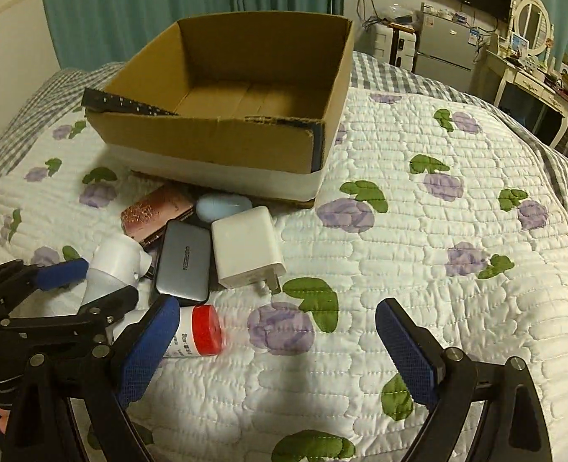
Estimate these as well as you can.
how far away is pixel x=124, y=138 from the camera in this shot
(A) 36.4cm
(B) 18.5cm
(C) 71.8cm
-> B
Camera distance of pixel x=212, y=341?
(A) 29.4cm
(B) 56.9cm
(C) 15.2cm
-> C
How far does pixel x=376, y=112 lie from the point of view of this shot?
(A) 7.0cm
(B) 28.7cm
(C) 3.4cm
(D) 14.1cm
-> B
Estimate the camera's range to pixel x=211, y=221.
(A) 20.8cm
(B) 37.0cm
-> A
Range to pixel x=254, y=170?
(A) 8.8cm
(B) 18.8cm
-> B
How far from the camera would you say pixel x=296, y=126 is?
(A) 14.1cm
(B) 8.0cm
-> A
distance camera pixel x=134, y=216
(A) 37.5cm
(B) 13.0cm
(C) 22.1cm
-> C
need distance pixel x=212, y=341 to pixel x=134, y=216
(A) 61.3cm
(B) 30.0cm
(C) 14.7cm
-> C
